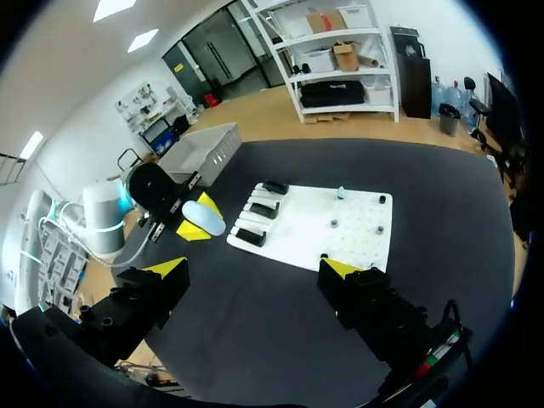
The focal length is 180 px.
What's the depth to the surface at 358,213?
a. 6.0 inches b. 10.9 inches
b
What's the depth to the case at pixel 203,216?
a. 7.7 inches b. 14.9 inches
a
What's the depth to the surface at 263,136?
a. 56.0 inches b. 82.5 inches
b
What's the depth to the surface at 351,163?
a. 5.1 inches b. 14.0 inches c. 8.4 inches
b
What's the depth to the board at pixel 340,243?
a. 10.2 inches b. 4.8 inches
a
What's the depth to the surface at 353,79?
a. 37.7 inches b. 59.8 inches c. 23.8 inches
b
